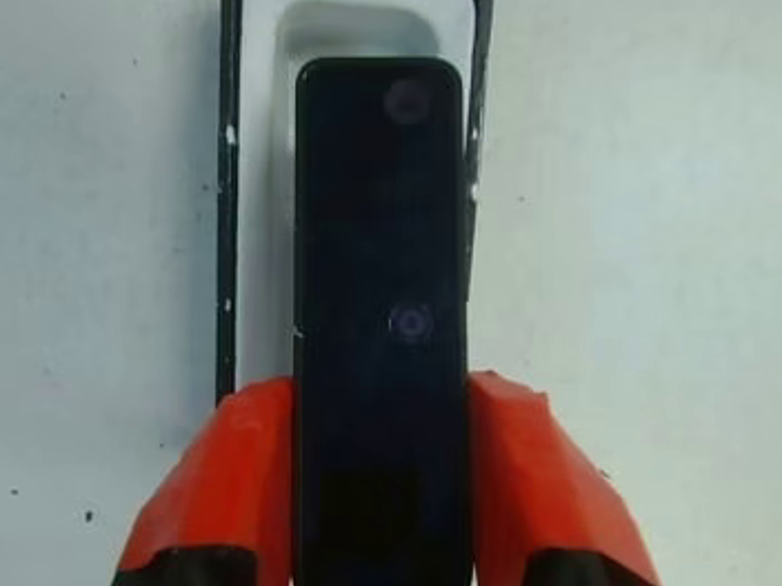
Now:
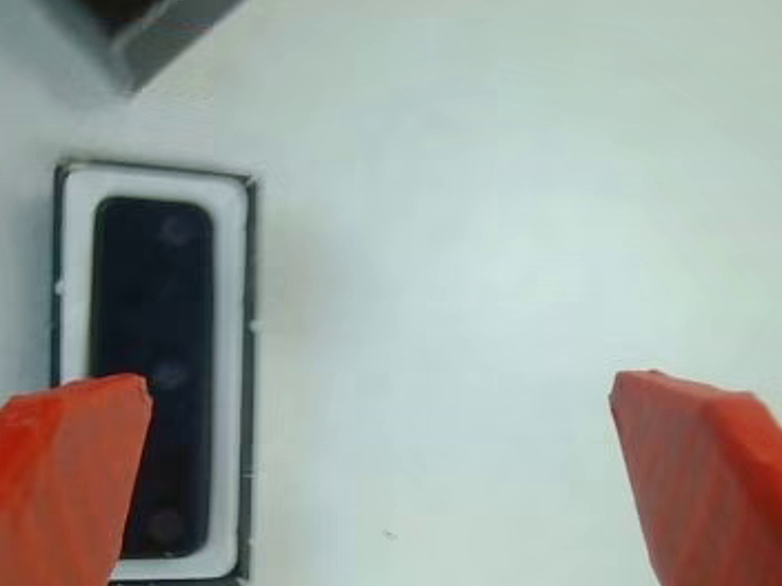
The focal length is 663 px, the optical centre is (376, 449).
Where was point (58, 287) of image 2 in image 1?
[230, 135]
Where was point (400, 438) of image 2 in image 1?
[634, 350]
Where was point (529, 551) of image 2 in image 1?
[780, 503]
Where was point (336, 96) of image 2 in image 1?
out of view
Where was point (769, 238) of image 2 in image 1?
out of view
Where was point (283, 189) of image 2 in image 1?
out of view
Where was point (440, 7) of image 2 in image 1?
out of view
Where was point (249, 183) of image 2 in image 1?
out of view
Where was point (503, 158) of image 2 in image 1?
out of view
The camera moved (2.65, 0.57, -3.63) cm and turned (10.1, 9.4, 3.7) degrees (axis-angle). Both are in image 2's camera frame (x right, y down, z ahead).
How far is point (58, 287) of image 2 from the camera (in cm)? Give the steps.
Match in image 1: (230, 135)
Lens distortion: small
With the camera's turn undone = (230, 135) rotated by (-10.1, -9.4, -3.7) degrees = (108, 269)
Disparity in x = 108 − 58 = 50 px
Pixels from centre = 108 − 376 = -268 px
Depth = (focal length × move right − pixels from centre × move ahead) ÷ disparity = (663 × 2.65 − (-268) × (-3.63)) ÷ 50 = (1756.95 − 972.84) ÷ 50 = 784.11 ÷ 50 = 15.7 cm
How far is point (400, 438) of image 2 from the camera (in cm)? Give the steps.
Match in image 1: (634, 350)
Lens distortion: small
With the camera's turn undone = (634, 350) rotated by (-10.1, -9.4, -3.7) degrees = (510, 458)
Disparity in x = 510 − 400 = 110 px
Pixels from centre = 510 − 376 = 134 px
Depth = (focal length × move right − pixels from centre × move ahead) ÷ disparity = (663 × 2.65 − 134 × (-3.63)) ÷ 110 = (1756.95 − (-486.42)) ÷ 110 = 2243.37 ÷ 110 = 20.4 cm
